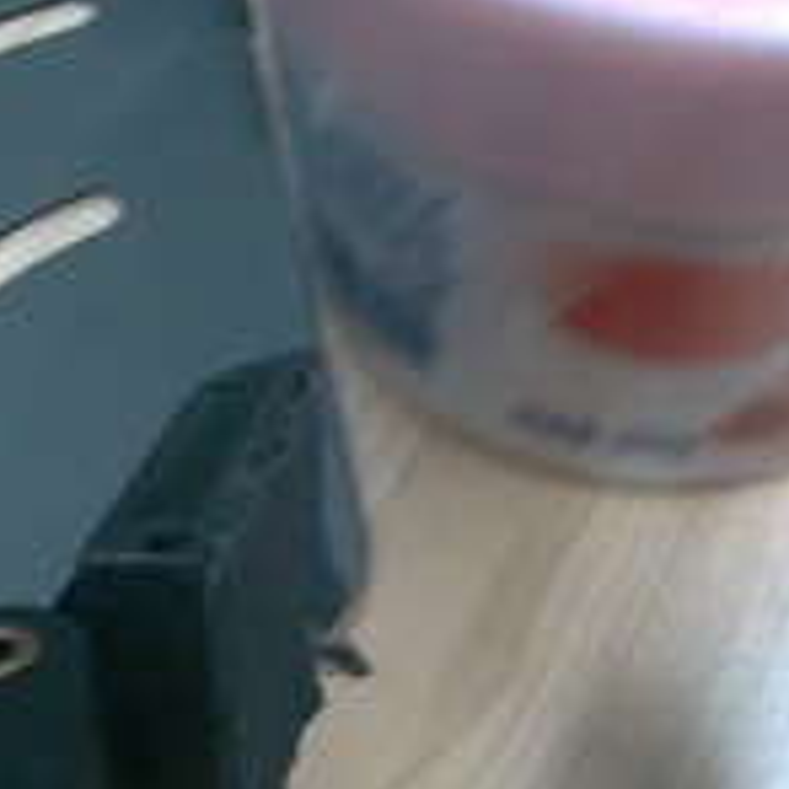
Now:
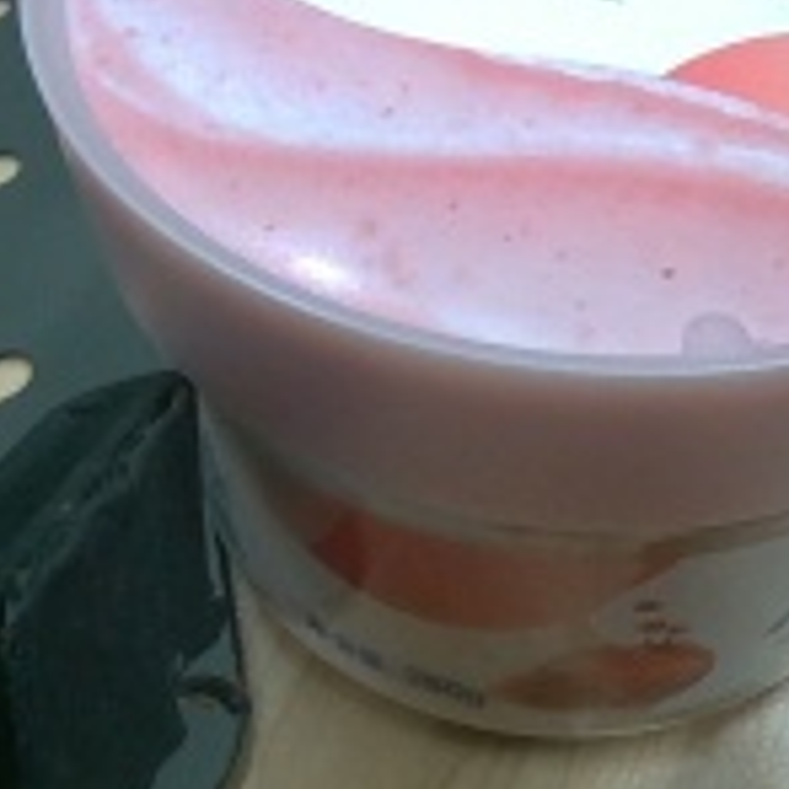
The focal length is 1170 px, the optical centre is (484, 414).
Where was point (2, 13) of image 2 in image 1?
out of view
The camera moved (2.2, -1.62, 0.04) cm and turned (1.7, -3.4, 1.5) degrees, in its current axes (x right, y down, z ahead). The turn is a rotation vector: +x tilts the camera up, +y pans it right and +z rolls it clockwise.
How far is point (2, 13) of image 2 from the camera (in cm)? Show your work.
Same point in image 1: out of view, so can't triangulate
Depth ≈ 20.4 cm
